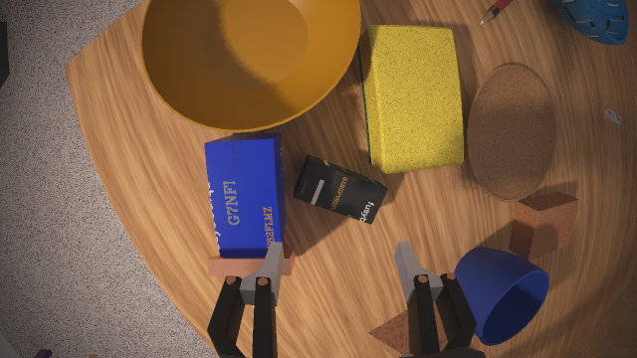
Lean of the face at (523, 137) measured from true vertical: 90°
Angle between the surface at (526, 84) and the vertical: 66°
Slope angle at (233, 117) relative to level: 60°
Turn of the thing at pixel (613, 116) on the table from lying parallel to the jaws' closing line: 6°
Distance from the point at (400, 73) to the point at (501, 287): 186mm
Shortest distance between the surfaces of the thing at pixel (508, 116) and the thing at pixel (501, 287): 49mm
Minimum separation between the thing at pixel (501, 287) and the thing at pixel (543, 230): 15mm
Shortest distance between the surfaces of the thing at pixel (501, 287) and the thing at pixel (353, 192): 117mm
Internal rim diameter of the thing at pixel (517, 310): 81mm
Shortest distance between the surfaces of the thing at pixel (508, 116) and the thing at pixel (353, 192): 85mm
